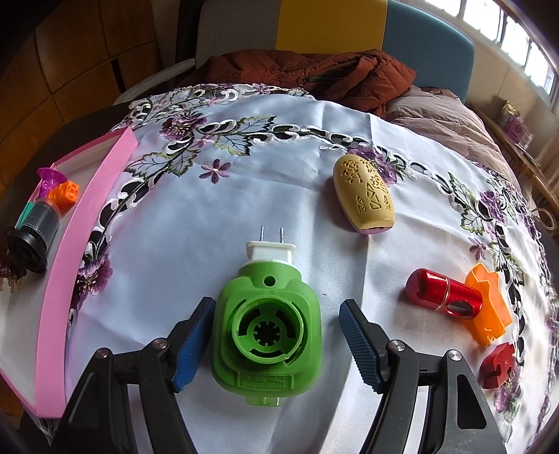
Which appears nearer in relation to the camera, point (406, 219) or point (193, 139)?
point (406, 219)

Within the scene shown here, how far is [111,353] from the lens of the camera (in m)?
0.061

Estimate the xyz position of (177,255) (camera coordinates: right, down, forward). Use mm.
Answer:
(-67, 7, 131)

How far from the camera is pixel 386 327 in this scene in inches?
4.51

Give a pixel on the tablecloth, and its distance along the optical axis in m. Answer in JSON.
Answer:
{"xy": [210, 217], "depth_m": 0.147}

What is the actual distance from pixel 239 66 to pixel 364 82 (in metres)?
0.343

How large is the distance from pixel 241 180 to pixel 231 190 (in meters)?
0.013

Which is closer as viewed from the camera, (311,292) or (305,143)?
(311,292)

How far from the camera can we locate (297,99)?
0.858ft

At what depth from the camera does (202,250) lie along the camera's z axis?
0.440 feet

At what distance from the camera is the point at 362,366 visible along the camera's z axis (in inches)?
3.10

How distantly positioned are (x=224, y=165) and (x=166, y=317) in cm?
13.2

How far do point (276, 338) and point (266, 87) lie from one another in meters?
0.356

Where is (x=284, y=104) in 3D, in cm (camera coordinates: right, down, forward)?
(0.8, -19.1, 24.8)

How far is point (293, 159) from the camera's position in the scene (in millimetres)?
183

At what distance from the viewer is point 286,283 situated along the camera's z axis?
97 mm

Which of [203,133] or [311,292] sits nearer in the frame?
[311,292]

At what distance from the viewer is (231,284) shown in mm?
96
